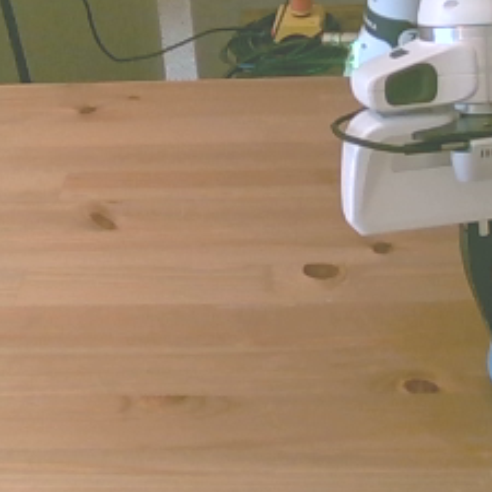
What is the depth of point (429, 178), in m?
0.53
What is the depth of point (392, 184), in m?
0.53
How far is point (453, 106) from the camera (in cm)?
50.3
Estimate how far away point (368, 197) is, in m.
0.53
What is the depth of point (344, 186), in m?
0.54
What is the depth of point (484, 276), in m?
0.55
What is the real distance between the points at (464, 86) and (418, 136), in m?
0.04
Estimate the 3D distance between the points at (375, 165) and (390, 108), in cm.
3.9
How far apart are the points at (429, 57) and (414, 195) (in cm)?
8.6
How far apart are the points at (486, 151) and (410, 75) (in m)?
0.07
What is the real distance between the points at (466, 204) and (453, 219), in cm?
1.3
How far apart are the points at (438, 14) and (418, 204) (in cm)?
11.7
